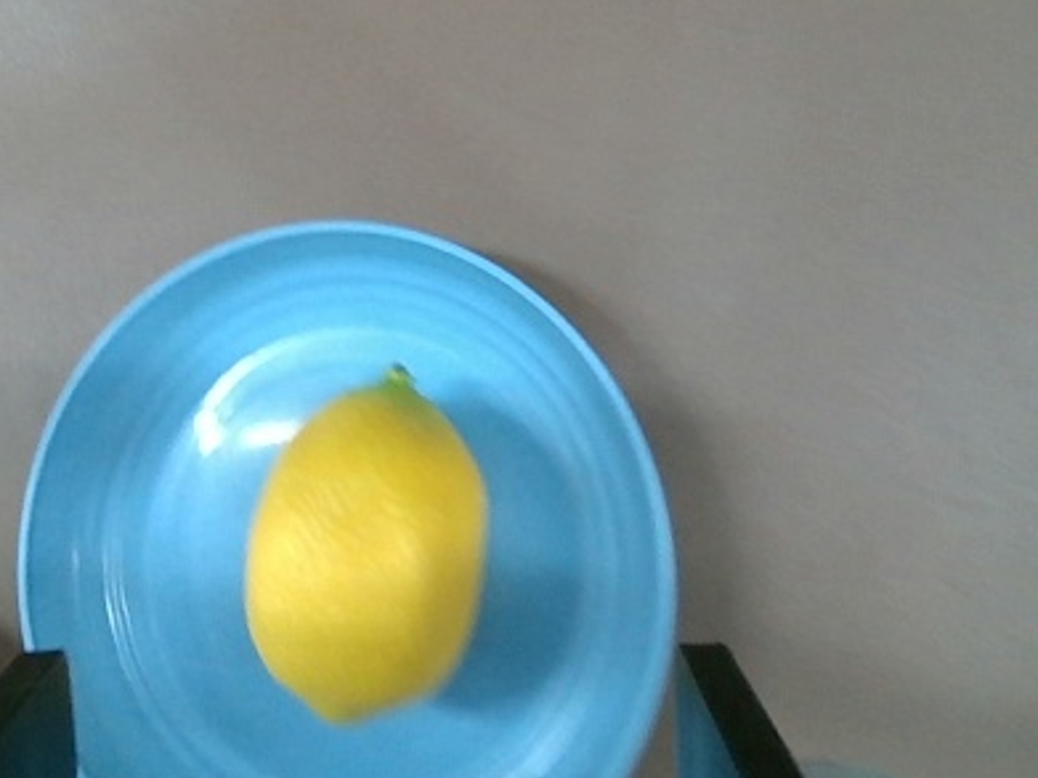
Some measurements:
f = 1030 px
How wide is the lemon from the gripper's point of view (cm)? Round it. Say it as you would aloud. seven centimetres
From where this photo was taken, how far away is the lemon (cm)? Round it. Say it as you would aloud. twenty-five centimetres
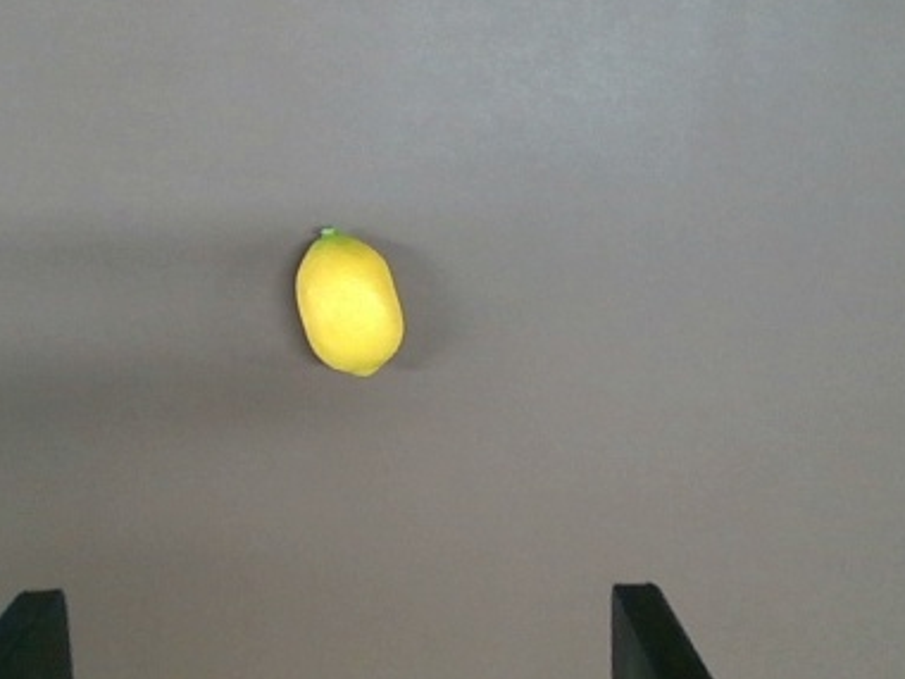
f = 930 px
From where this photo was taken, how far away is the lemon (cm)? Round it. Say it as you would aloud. fifty-four centimetres
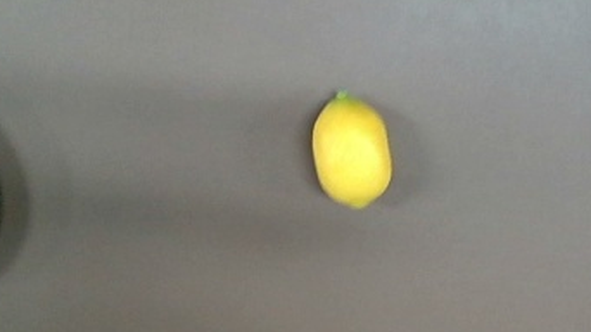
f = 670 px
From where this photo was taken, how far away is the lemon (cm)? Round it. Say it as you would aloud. fifty-one centimetres
